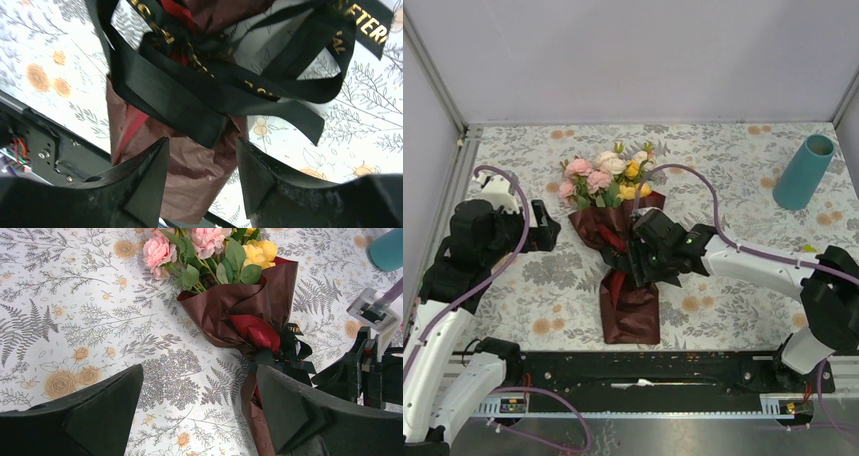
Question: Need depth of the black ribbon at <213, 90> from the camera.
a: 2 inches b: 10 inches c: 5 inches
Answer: c

